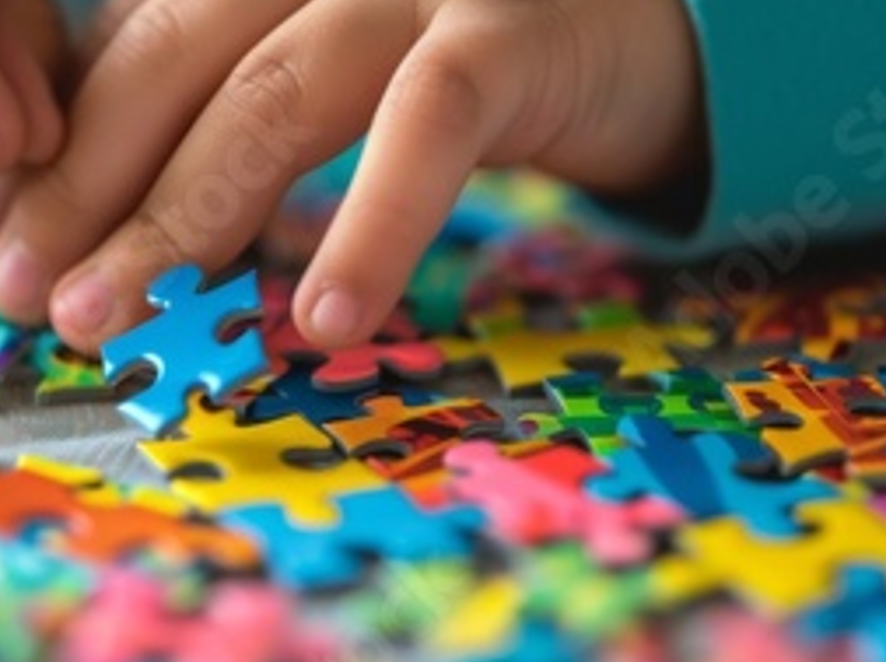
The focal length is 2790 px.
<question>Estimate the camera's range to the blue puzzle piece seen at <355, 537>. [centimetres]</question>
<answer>31.7</answer>
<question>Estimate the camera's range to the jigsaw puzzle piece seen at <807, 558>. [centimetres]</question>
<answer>31.0</answer>
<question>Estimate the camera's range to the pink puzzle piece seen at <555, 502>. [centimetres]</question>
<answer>32.3</answer>
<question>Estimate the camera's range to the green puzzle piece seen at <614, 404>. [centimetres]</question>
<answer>35.5</answer>
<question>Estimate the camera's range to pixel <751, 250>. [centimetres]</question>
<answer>41.1</answer>
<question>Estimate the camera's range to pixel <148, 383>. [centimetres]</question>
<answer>36.2</answer>
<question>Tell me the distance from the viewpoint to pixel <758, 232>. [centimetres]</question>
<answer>40.7</answer>
